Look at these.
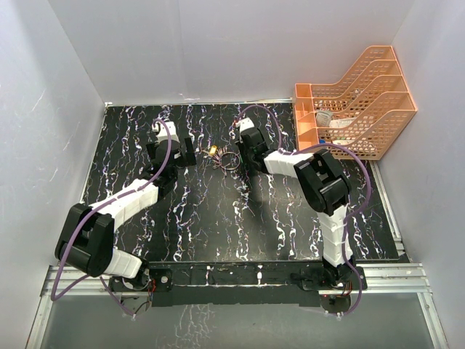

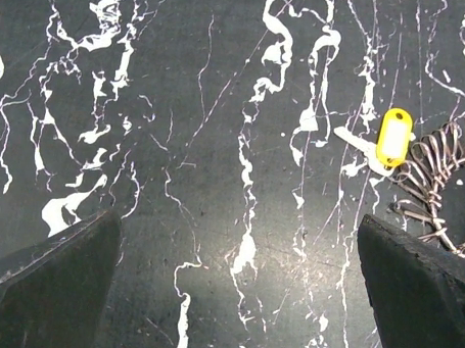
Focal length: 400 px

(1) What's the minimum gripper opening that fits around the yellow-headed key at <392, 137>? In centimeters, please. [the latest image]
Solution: 2.4 centimetres
